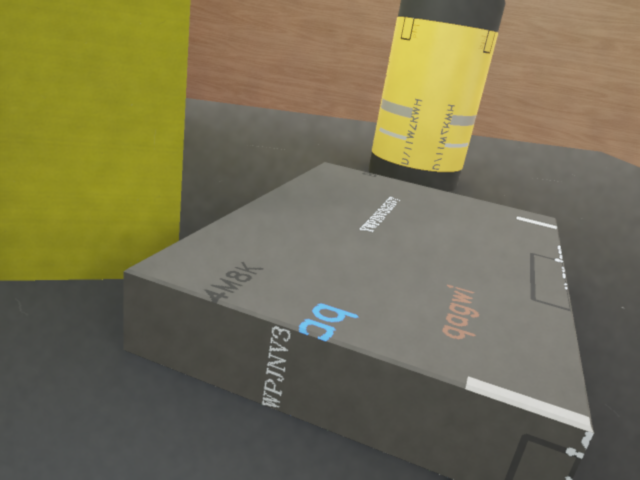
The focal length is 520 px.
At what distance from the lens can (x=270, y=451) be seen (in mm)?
127

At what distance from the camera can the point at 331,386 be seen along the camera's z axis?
0.131 meters

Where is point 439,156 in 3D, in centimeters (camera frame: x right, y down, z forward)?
(8.1, -5.7, 35.3)

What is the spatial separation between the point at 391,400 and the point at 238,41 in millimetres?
3023

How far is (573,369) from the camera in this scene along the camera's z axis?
0.131m

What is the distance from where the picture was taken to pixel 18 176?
0.548 ft

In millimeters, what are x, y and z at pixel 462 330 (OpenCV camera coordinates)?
(38, 24, 140)

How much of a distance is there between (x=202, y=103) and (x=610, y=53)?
89.55 inches

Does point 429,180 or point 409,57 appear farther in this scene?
point 429,180

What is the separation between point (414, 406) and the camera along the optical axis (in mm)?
124

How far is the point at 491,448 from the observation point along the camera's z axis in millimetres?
120

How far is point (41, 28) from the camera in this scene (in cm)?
15.2

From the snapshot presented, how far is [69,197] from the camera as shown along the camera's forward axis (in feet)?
0.572

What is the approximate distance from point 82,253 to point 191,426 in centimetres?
8.5

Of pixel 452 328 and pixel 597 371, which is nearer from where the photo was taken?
pixel 452 328

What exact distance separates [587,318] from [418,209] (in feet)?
0.276

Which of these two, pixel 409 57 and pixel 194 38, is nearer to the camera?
pixel 409 57
